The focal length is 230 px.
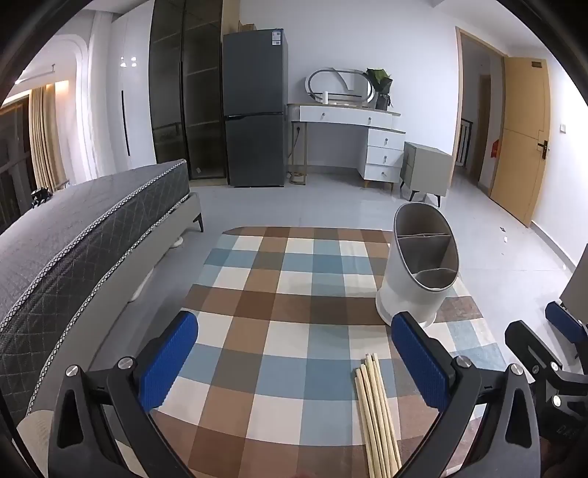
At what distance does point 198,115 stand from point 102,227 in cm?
158.6

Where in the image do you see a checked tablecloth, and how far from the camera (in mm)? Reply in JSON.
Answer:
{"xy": [294, 294], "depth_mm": 406}

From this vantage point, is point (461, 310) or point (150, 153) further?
point (150, 153)

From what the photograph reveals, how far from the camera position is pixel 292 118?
1615 millimetres

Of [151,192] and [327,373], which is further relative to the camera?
[151,192]

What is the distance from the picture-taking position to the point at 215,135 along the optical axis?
174.4 centimetres

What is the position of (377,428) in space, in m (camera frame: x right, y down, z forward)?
(0.104, 0.218, 0.201)

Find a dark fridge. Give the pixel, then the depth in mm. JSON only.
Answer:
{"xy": [255, 110], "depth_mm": 1515}

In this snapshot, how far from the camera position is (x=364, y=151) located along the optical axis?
1817 millimetres

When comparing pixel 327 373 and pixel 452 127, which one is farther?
pixel 452 127

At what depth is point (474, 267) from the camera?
0.995 metres

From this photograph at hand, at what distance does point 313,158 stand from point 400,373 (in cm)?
230.5

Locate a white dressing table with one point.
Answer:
[352,124]

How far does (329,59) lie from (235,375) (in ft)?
7.953

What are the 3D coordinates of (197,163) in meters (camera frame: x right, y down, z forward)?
(-0.901, -0.833, 1.903)

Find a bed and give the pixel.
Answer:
(92, 228)

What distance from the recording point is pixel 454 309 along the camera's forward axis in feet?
1.162

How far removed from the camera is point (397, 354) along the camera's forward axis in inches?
11.50

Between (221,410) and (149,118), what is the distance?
243.6 cm

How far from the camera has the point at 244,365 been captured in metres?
0.287

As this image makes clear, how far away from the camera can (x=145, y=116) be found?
5.238 ft
